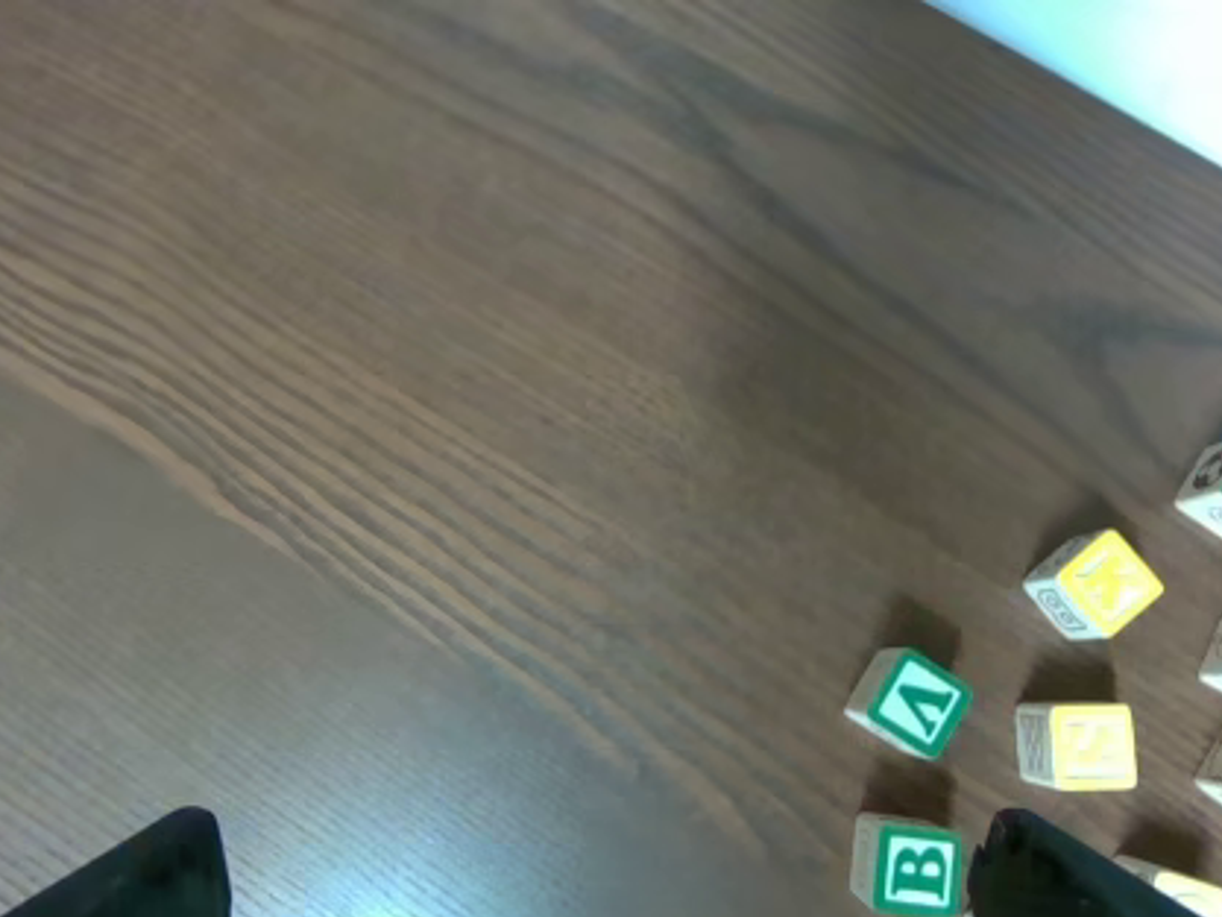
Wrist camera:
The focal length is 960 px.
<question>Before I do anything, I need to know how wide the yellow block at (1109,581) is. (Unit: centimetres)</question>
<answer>2.9 centimetres</answer>
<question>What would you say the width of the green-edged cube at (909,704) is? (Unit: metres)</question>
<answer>0.036 metres</answer>
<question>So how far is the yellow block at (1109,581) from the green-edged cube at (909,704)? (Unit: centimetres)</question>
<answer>8.9 centimetres</answer>
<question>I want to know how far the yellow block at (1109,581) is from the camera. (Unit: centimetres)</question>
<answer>35.1 centimetres</answer>
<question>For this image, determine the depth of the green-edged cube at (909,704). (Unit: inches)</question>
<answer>13.6 inches</answer>
